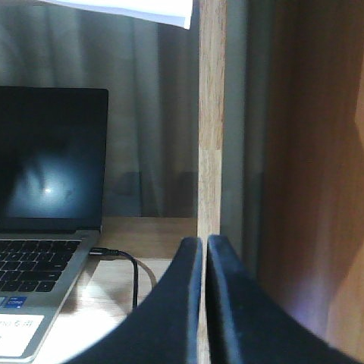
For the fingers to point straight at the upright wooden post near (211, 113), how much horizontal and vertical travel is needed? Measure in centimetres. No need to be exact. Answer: right by 1 centimetre; up by 1 centimetre
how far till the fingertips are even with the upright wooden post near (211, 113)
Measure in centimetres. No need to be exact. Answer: 17 centimetres
